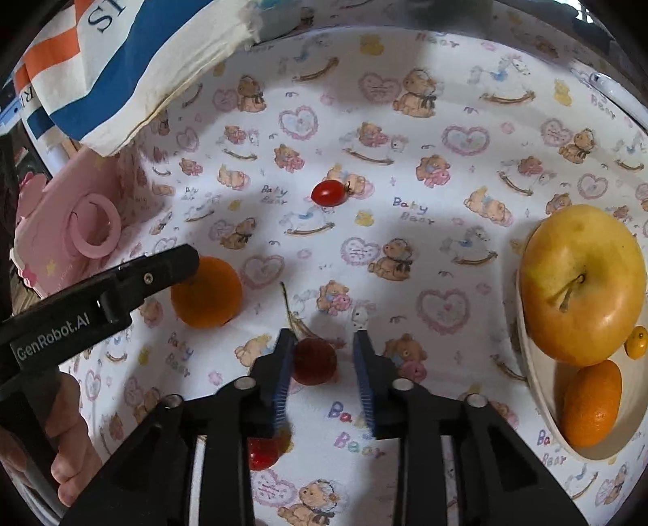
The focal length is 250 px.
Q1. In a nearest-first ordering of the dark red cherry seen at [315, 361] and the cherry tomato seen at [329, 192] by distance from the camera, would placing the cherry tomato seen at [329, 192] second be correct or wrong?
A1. correct

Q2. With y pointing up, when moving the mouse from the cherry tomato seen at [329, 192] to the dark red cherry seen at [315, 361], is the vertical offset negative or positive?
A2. negative

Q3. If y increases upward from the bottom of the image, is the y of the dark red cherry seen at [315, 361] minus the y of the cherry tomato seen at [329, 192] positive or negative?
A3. negative

